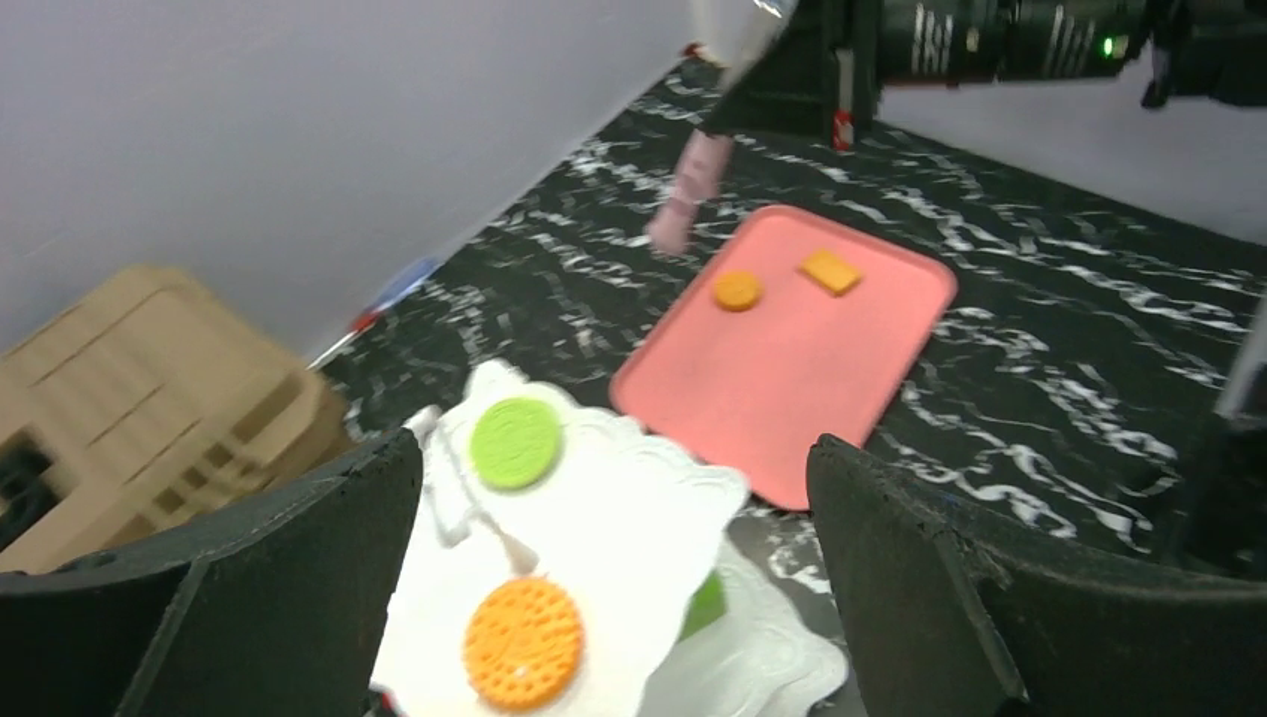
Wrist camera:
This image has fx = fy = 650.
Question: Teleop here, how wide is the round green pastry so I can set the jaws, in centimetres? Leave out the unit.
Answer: 4.4

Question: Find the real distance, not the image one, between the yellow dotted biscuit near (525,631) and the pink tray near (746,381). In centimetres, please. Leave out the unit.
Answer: 39.5

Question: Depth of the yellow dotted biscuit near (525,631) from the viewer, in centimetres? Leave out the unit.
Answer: 25.1

